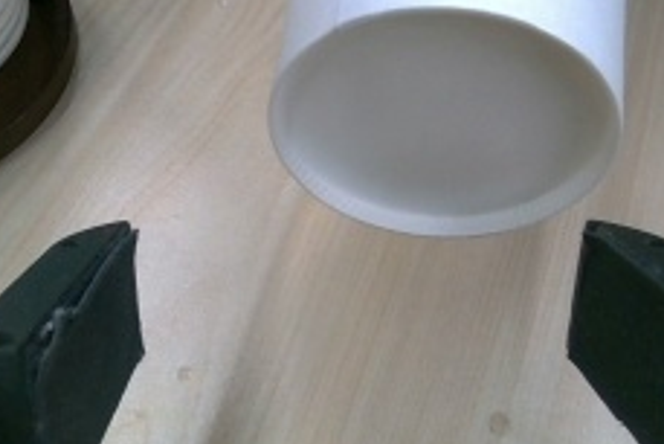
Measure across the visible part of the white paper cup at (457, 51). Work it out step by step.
Physical span ≈ 4.7 cm
Edge pixels: (284, 46), (620, 56)
Span in the image = √((620 - 284)² + (56 - 46)²) = 336 px
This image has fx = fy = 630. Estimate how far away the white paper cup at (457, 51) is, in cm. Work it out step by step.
Depth = focal length · physical span / span in the image = 630 · 4.7 / 336 = 8.8 cm
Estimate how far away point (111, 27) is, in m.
0.211
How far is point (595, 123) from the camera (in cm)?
9.0
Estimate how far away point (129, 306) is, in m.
0.094
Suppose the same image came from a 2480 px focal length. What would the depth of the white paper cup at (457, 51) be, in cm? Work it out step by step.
Depth = focal length · physical span / span in the image = 2480 · 4.7 / 336 = 34.7 cm
